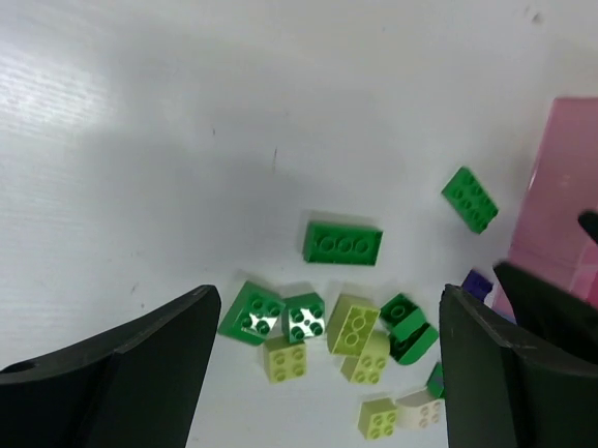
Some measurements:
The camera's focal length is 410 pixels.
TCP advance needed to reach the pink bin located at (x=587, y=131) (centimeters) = 23
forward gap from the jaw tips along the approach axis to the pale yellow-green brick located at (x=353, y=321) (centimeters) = 9
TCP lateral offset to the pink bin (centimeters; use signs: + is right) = +23
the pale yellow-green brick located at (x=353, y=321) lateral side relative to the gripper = right
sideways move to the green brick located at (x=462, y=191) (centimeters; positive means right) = +12
